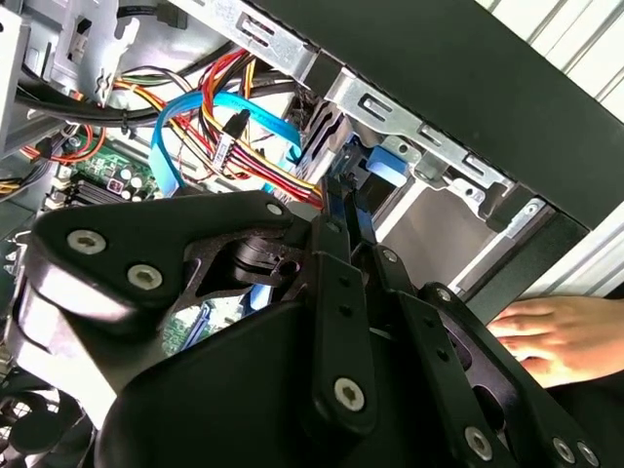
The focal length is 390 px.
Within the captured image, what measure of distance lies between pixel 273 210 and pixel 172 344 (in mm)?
344

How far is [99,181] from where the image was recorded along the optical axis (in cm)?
30.8

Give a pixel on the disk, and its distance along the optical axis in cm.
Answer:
(370,179), 16.5 cm

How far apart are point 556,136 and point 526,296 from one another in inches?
12.56

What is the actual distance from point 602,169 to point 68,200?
0.340m

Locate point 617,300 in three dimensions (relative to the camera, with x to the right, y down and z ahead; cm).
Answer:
(32.6, 7.3, 40.6)

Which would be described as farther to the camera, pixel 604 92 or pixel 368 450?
pixel 604 92

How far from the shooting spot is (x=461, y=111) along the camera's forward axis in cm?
13.2

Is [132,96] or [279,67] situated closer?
[279,67]

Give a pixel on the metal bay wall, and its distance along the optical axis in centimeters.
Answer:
[419,136], 14.0 centimeters

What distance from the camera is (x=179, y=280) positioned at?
2.89 inches

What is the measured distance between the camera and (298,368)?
0.075m

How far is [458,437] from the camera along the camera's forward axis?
0.065 metres

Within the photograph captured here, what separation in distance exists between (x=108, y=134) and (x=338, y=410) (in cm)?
30.4

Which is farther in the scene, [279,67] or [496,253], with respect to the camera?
[496,253]

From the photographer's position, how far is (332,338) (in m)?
0.075

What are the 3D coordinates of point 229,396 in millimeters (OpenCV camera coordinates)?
(-13, 27, 63)

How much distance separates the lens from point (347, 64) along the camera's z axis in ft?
0.409

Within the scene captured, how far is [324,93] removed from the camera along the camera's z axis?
0.132m
